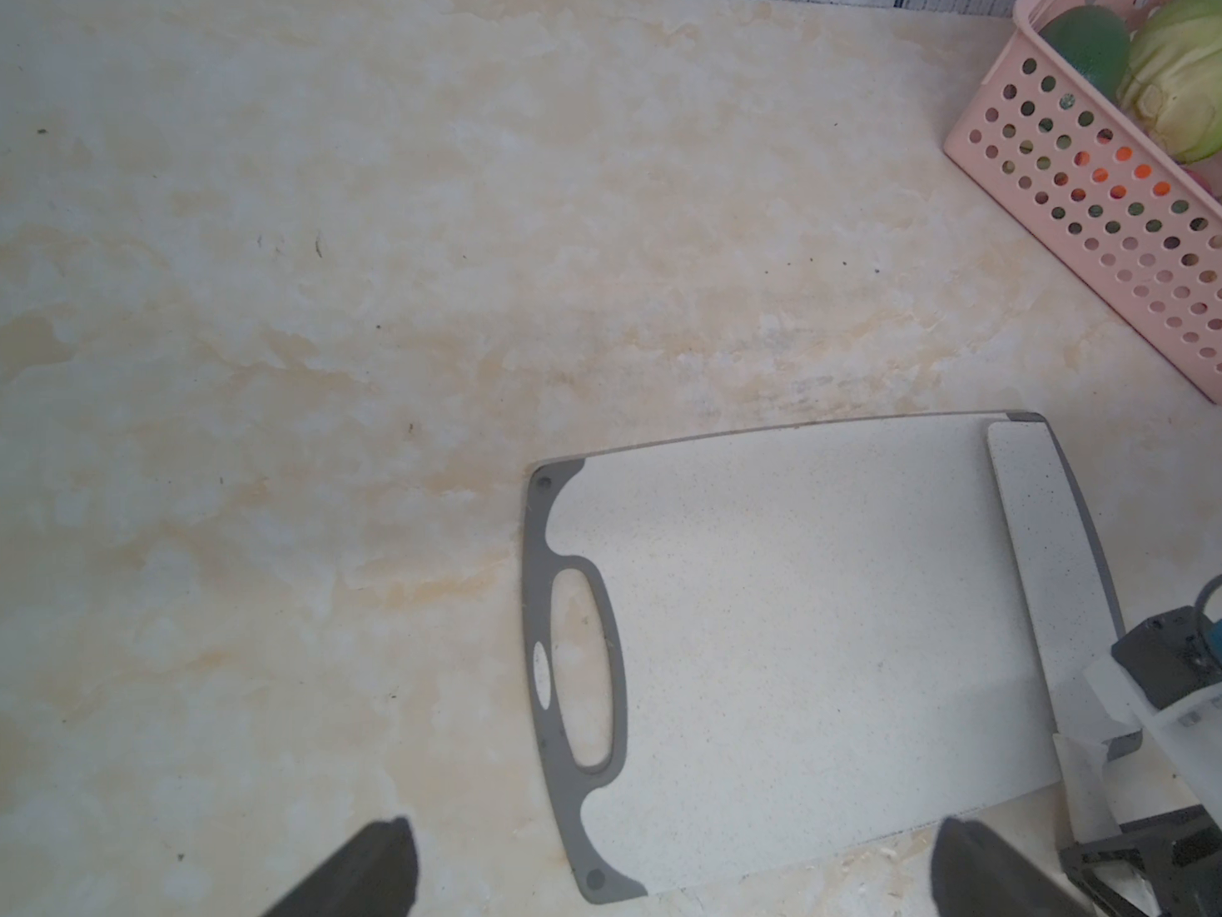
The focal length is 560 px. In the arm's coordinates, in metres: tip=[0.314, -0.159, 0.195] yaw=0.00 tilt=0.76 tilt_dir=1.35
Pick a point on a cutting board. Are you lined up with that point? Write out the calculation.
Cutting board: at (830, 696)
Going straight down, the gripper lands at: (571, 726)
Gap right in the image ≈ 0.131 m
Gap up in the image ≈ 0.012 m
Image right, in the arm's axes = (cos(yaw), sin(yaw)) = (cos(0.00), sin(0.00)) = (1.000, 0.000)
Image up, in the arm's axes = (-sin(yaw), cos(yaw)) = (0.000, 1.000)
Move = gap right × image right + gap up × image up = 0.131 × (1.000, 0.000) + 0.012 × (0.000, 1.000) = (0.131, 0.012) m
Target = tip + move = (0.314, -0.159) + (0.131, 0.012) = (0.445, -0.147) m
Length of the move = √(0.131² + 0.012²) = 0.132 m
Lined up (within 0.02 m)? 0.132 ≥ 0.02, so no
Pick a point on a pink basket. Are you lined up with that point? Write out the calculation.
Pink basket: at (1046, 145)
Going straight down, the gripper lands at: (571, 726)
Gap right in the image ≈ 0.276 m
Gap up in the image ≈ 0.317 m
Image right, in the arm's axes = (cos(yaw), sin(yaw)) = (cos(0.00), sin(0.00)) = (1.000, 0.000)
Image up, in the arm's axes = (-sin(yaw), cos(yaw)) = (0.000, 1.000)
Move = gap right × image right + gap up × image up = 0.276 × (1.000, 0.000) + 0.317 × (0.000, 1.000) = (0.276, 0.317) m
Target = tip + move = (0.314, -0.159) + (0.276, 0.317) = (0.590, 0.158) m
Length of the move = √(0.276² + 0.317²) = 0.420 m
Lined up (within 0.02 m)? 0.420 ≥ 0.02, so no
